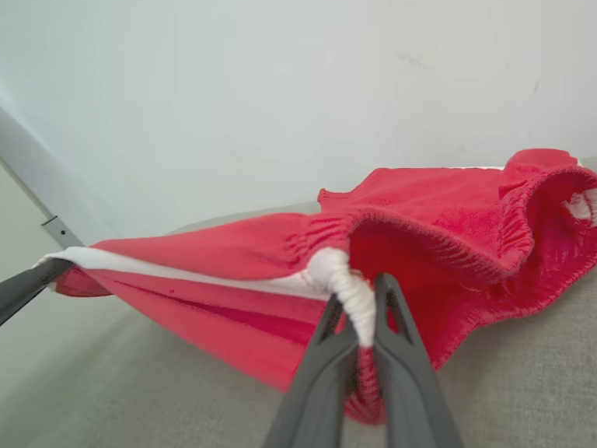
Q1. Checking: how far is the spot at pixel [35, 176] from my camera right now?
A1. It's 1217 mm away.

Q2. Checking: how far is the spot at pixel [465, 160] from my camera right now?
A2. It's 572 mm away.

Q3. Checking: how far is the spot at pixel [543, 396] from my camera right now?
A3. It's 129 mm away.

